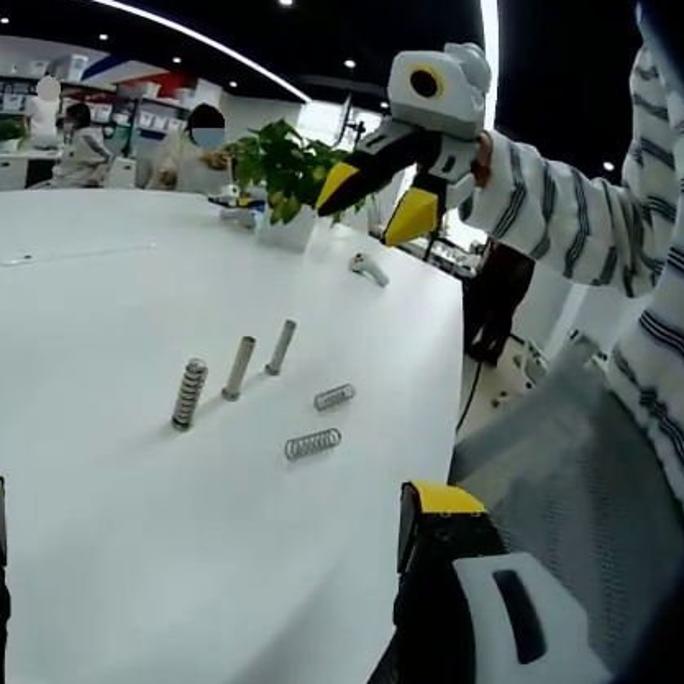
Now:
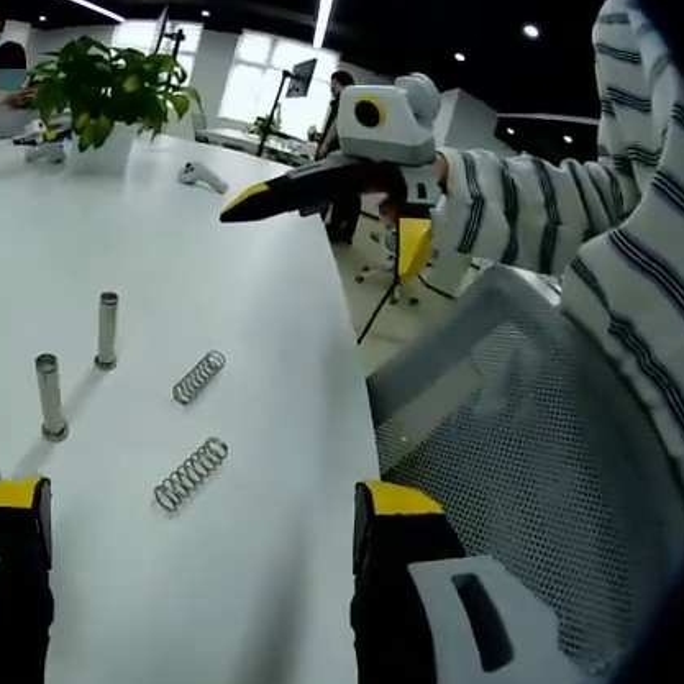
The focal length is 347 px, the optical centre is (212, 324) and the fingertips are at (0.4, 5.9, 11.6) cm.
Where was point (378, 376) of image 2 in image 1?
[465, 442]
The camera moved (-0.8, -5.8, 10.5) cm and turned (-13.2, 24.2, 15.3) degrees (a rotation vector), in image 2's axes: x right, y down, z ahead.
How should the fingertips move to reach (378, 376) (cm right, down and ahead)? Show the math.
Same point in image 1: (465, 442)
Lens distortion: too large to triangulate
Depth: about 29.8 cm
Right of the camera: about 15.6 cm
Down from the camera: about 4.9 cm
Offset = (right, down, depth) - fingertips = (15.6, 4.9, 29.8) - (0.4, 5.9, 11.6) = (15.2, -1.0, 18.2) cm
Between the fingers? no
